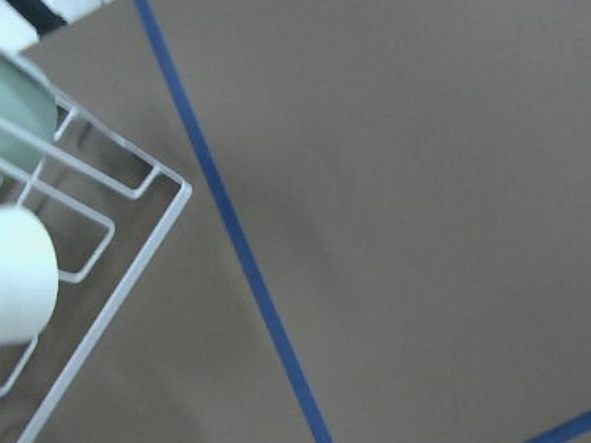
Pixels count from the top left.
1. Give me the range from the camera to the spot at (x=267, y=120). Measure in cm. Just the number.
49.4
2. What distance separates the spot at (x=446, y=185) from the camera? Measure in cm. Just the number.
45.4
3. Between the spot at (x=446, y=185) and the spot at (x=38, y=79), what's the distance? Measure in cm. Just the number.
24.1
